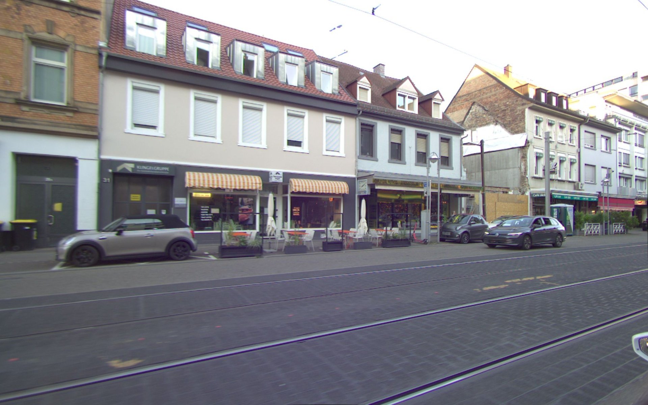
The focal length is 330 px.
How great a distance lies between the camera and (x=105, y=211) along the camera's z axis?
13220mm

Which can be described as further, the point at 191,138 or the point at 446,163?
the point at 446,163

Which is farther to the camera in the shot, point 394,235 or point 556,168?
point 556,168

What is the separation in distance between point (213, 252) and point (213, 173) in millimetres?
4218

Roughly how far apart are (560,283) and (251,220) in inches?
505

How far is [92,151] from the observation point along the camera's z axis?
42.6 feet

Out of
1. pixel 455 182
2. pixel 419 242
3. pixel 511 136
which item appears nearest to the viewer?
pixel 419 242

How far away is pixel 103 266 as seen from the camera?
9465 mm

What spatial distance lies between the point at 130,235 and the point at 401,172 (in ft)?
45.0

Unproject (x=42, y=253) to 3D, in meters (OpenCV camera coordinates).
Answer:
(-9.50, 1.55, 11.09)

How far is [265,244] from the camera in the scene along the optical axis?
575 inches

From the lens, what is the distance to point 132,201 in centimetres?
1401

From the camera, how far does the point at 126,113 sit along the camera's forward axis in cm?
1364

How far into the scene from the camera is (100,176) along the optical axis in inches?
517

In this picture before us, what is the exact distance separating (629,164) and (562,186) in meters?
20.2

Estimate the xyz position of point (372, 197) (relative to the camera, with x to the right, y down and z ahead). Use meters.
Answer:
(2.83, -0.44, 20.29)

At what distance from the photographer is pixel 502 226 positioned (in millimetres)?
15011

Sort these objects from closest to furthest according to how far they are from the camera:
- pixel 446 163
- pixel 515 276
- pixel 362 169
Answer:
pixel 515 276
pixel 362 169
pixel 446 163

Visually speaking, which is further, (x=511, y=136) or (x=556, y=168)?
(x=556, y=168)

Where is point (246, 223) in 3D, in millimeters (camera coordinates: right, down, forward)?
(-3929, 888, 16346)

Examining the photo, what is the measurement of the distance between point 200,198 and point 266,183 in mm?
4479

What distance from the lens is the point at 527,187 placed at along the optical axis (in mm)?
28339

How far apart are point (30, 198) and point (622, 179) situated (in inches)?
2140
